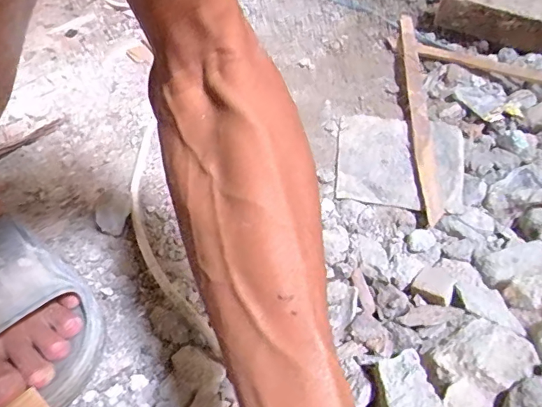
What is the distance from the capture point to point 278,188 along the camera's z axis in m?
0.23

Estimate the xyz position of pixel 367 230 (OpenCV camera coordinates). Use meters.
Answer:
(0.101, 0.028, 0.481)

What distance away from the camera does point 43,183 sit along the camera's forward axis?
539mm

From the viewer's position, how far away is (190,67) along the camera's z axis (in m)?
0.24

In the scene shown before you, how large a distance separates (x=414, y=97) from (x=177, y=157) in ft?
1.53

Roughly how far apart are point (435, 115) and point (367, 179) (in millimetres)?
179

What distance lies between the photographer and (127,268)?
1.432ft

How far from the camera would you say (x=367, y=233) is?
0.48 m

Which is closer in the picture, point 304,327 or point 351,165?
point 304,327

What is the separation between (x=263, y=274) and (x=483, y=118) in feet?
1.66

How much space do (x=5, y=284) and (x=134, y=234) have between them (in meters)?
0.14

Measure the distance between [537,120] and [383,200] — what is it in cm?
27.3

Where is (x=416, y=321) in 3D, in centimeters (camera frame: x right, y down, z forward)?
(12.4, 10.1, 39.2)

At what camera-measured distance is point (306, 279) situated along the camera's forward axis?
213 millimetres

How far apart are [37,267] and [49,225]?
121 millimetres

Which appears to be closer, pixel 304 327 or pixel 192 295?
pixel 304 327

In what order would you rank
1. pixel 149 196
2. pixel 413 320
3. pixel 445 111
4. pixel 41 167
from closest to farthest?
pixel 413 320 < pixel 149 196 < pixel 41 167 < pixel 445 111

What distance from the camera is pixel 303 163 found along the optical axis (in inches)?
9.49

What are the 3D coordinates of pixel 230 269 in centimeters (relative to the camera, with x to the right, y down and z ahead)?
(-1.9, 3.2, 22.2)

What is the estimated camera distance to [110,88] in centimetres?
68.5

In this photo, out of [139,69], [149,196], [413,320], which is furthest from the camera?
[139,69]

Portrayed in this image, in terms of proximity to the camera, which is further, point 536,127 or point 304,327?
point 536,127

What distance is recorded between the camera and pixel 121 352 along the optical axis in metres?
0.37
